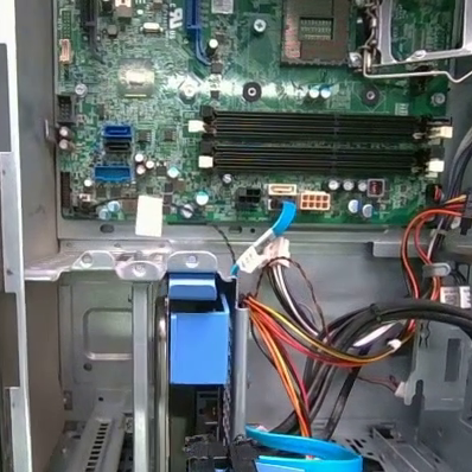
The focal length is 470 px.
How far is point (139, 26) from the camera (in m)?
0.28
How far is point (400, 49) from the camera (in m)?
0.29
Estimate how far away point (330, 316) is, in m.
0.32
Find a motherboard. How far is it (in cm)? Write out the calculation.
Pixel: (228, 109)
Edge pixels: (56, 112), (444, 112)
Apparent size = 444 - 56 = 388 px
Real size ~ 24.1 cm
Depth = focal length * real size / apparent size = 470 * 24.1 / 388 = 29.2 cm
